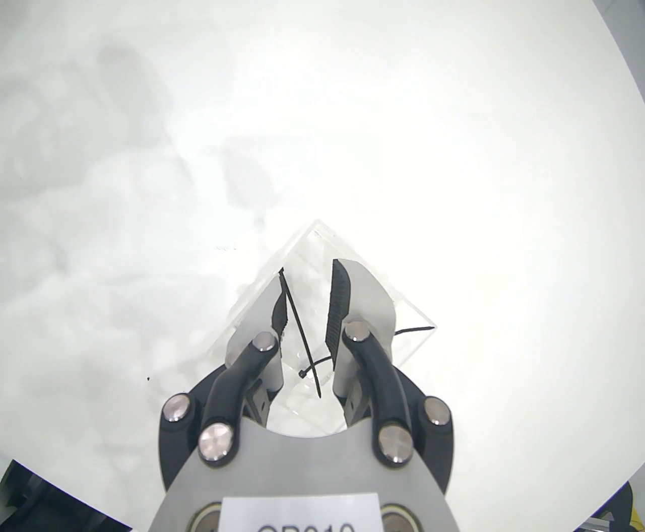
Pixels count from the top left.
From where this photo was taken, how far away is pixel column 125, row 208?
about 5.8 in
Can you tell me whether pixel column 317, row 497 or pixel column 528, row 417 is closer to the camera?
pixel column 317, row 497
In this image, is pixel column 470, row 296 over 3 in away from the camera? (yes/no)
yes
What is the depth value of pixel column 318, row 72?
about 5.8 in
How much distance separates the camera from pixel column 151, row 433?
about 7.0 in
Please estimate how far pixel column 470, row 296 lies from pixel column 317, row 497.
about 7.3 in
From the camera, how far is pixel column 322, row 325?
about 7.1 in
